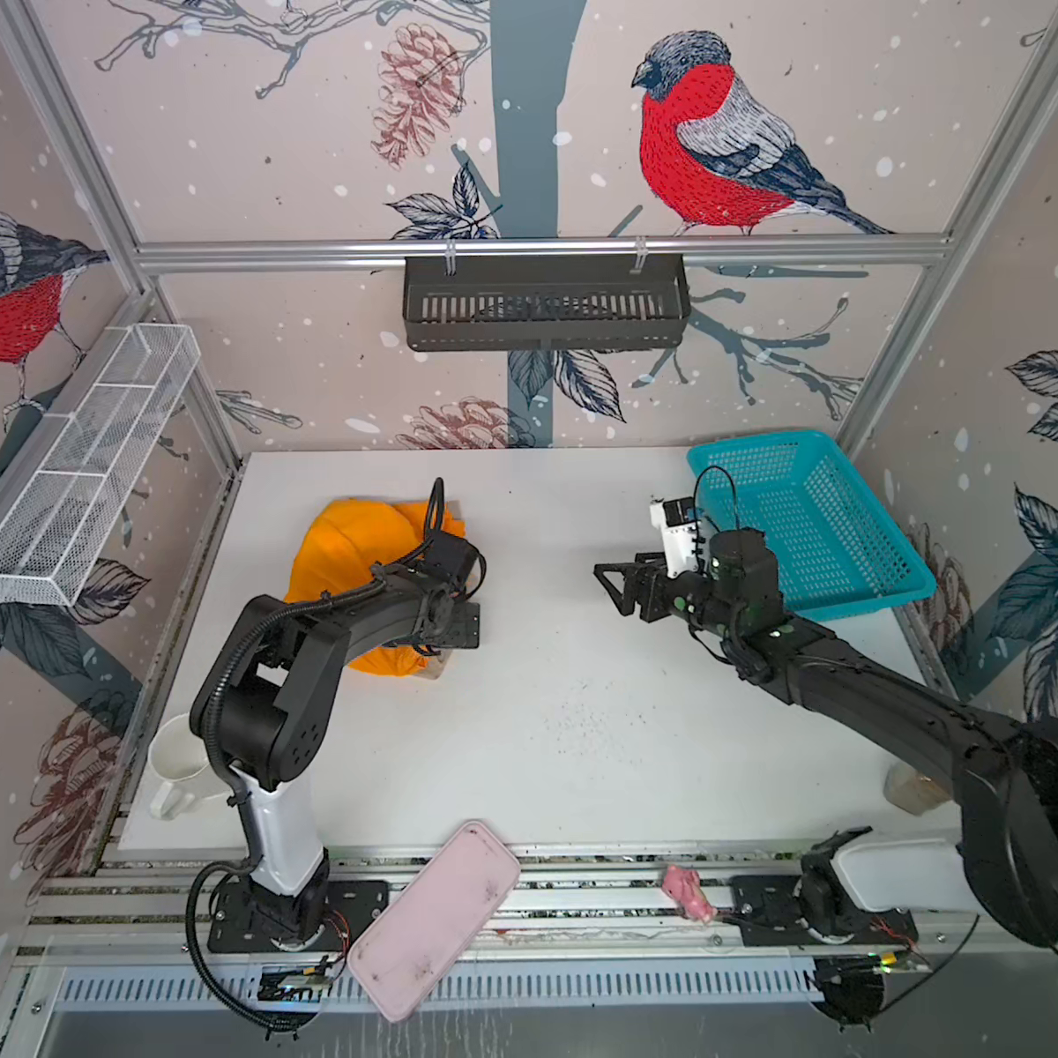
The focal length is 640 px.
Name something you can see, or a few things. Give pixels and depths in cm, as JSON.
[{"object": "black hanging wire basket", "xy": [639, 299], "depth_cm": 95.2}, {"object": "pink flat case", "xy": [405, 959], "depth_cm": 68.5}, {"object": "white wire mesh shelf", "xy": [40, 552], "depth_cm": 70.4}, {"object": "aluminium horizontal frame bar", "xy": [154, 254], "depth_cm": 93.8}, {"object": "small pink crumpled object", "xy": [686, 886], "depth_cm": 72.9}]
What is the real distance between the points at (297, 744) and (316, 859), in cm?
22.6
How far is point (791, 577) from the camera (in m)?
1.052
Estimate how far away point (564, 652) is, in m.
0.962
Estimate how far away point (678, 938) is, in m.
0.735
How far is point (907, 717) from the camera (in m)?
0.506
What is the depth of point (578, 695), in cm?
92.0
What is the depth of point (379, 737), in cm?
88.9
